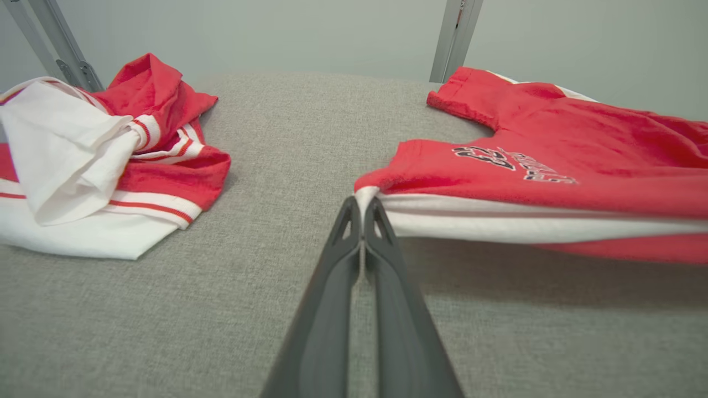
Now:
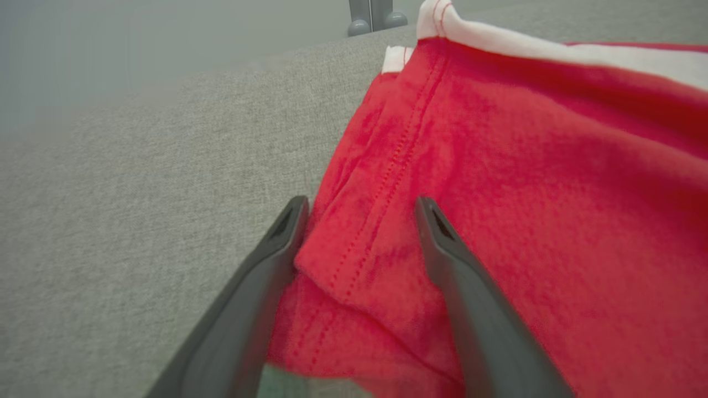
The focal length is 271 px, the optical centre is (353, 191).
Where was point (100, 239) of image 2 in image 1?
[350, 105]
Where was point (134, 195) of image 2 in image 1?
[360, 98]
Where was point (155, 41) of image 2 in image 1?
[303, 60]
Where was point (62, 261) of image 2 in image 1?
[334, 107]
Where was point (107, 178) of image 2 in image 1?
[344, 92]
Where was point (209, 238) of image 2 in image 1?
[397, 113]
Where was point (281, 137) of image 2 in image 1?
[419, 97]
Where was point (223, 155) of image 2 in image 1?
[396, 97]
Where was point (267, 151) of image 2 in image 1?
[415, 99]
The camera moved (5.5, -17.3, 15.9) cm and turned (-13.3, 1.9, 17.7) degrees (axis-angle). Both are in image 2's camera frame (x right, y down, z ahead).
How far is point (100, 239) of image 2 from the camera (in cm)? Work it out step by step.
Match in image 1: (350, 105)
Lens distortion: too large to triangulate
Depth ≈ 10.9 cm
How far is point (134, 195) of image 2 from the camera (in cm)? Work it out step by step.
Match in image 1: (360, 98)
Lens distortion: small
Corrected for the turn = (360, 98) rotated by (13.3, -1.9, -17.7) degrees = (309, 25)
Shift in x = 309 - 134 = 175 px
Pixels from centre = 309 - 353 = -44 px
Depth = (focal length · move right - pixels from centre · move ahead) / shift = (271 · 5.5 - (-44) · 15.9) / 175 = (1490.5 - (-699.6)) / 175 = 2190.1 / 175 = 12.5 cm
